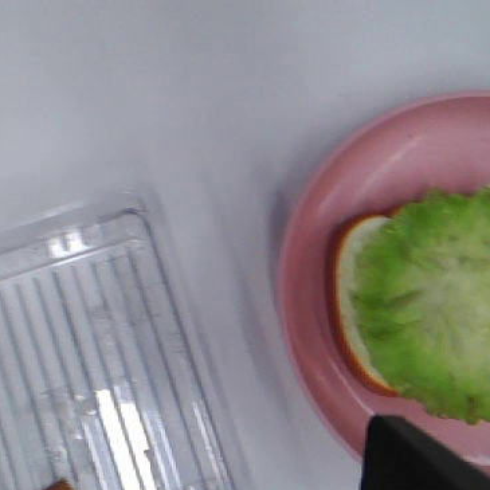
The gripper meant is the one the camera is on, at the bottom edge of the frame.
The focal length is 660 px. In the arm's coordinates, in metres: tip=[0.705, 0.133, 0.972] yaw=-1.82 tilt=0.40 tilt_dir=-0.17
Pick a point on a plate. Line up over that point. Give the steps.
Plate: at (454, 141)
Where the gripper would land: (171, 367)
Gap right in the image ≈ 0.148 m
Gap up in the image ≈ 0.124 m
Image right, in the arm's axes = (cos(yaw), sin(yaw)) = (cos(-1.82), sin(-1.82)) = (-0.247, -0.969)
Image up, in the arm's axes = (-sin(yaw), cos(yaw)) = (0.969, -0.247)
Move = gap right × image right + gap up × image up = 0.148 × (-0.247, -0.969) + 0.124 × (0.969, -0.247) = (0.084, -0.174) m
Target = tip + move = (0.705, 0.133) + (0.084, -0.174) = (0.789, -0.041) m
Distance to move = √(0.084² + (-0.174)²) = 0.193 m
Lined up to begin with (within 0.02 m)? 0.193 ≥ 0.02, so no
